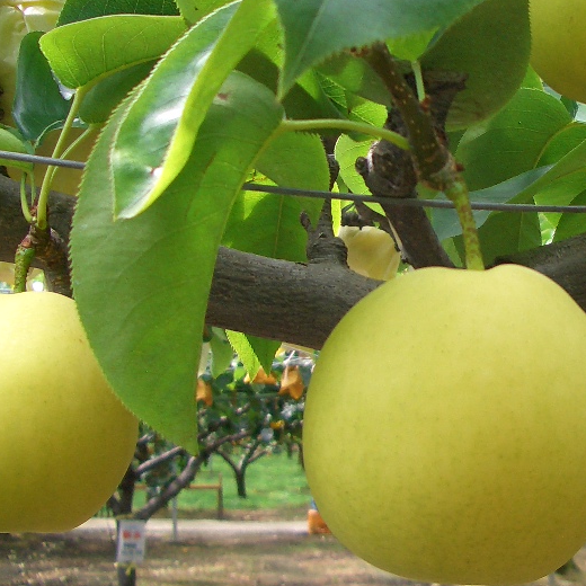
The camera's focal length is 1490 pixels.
**Question:** Depth to the green leaf located at (163, 262), please. No need to be exact. Use a full sentence.
**Answer:** The green leaf located at (163, 262) lies at roughly 17 inches from the camera.

**Question:** Let me know the depth of the yellow pear located at (468, 427). No need to be exact. Use a full sentence.
**Answer:** The estimated depth of the yellow pear located at (468, 427) from the camera is 16 inches.

**Question:** what is distance between the green leaf located at (163, 262) and the yellow pear located at (468, 427)
No need to be exact. Use a full sentence.
**Answer:** The distance separating the green leaf located at (163, 262) and the yellow pear located at (468, 427) is roughly 4 inches.

